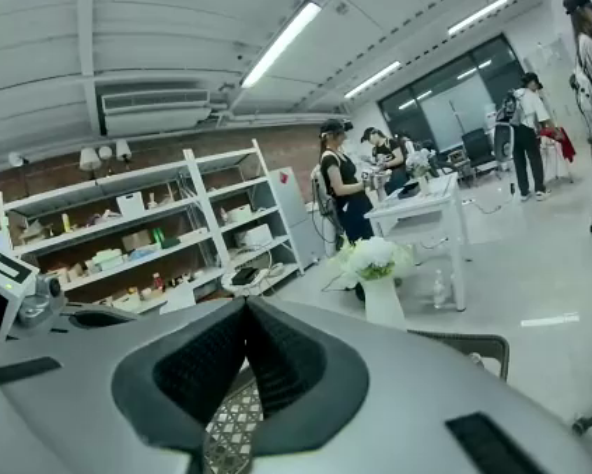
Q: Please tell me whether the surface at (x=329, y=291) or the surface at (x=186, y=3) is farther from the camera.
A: the surface at (x=329, y=291)
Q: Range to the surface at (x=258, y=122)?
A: 3.19 m
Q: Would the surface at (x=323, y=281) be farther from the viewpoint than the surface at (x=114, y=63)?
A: yes
